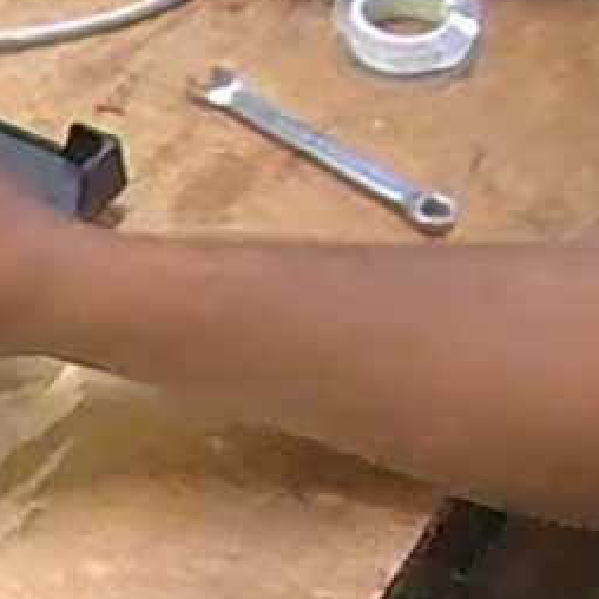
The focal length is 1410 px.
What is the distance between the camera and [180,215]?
56.0 cm

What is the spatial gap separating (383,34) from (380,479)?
0.724 feet

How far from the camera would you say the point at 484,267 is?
0.447 meters

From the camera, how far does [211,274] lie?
1.418 feet

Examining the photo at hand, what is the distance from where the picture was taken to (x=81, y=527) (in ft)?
1.496

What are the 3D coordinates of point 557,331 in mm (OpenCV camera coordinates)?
(77, 9, 431)

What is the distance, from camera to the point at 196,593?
440mm

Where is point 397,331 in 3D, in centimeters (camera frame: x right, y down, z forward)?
(3.0, 1.0, 43.5)

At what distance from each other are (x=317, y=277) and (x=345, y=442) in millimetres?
53

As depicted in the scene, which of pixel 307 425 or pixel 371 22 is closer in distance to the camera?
pixel 307 425

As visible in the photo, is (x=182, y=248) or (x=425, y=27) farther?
(x=425, y=27)

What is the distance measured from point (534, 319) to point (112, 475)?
0.488ft

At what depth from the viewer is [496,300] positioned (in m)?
0.437

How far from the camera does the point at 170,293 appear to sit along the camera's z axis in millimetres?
424

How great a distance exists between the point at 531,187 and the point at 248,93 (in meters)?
0.124

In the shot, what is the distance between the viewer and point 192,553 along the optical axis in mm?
448

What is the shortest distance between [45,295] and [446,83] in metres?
0.256

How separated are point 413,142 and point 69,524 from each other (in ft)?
0.733

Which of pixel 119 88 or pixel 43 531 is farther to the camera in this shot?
pixel 119 88

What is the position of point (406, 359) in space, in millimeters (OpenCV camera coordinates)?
(32, 18, 436)

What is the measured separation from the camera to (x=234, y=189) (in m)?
0.566
